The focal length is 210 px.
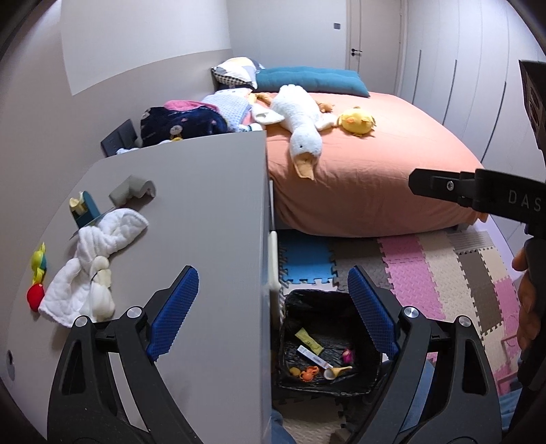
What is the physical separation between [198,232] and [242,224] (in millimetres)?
53

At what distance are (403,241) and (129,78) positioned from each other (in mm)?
1543

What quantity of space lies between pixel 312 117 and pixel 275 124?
8.04 inches

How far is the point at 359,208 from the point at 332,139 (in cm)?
36.1

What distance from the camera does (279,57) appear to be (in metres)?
2.20

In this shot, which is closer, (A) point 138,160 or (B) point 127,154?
(A) point 138,160

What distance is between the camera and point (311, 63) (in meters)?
2.28

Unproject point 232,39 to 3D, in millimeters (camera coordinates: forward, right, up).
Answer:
(1967, -550, 2317)

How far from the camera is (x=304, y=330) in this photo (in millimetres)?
756

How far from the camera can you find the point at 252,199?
0.884 ft

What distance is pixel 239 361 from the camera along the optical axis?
140mm

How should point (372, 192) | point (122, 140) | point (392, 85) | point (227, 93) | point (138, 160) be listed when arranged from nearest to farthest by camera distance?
point (138, 160)
point (122, 140)
point (372, 192)
point (227, 93)
point (392, 85)

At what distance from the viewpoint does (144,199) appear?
283mm

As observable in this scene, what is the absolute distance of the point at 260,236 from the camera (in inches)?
9.02

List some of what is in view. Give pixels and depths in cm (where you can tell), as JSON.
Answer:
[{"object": "grey dresser", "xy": [211, 221], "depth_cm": 24.7}, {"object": "white tube", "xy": [314, 357], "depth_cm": 68.0}, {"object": "white cloth", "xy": [91, 265]}, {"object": "plush goose", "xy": [299, 119], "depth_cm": 91.9}, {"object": "yellow wrapper", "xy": [309, 341], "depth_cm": 72.8}, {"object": "black-lined trash bin", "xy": [303, 303], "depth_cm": 71.7}]

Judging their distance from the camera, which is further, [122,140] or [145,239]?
[122,140]

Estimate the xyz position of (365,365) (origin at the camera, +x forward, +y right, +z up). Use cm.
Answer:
(57.8, 33.3, -54.3)

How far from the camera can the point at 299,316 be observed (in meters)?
0.74
